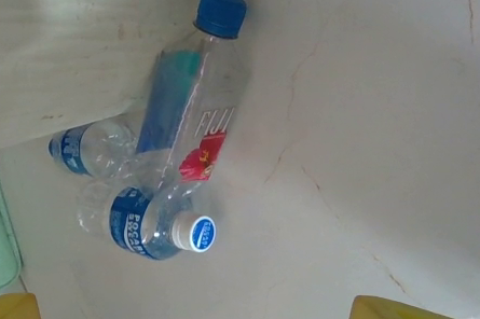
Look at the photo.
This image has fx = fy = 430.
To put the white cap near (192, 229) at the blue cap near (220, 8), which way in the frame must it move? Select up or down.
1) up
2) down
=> 1)
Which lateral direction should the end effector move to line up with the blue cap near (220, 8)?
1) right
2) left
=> 1)
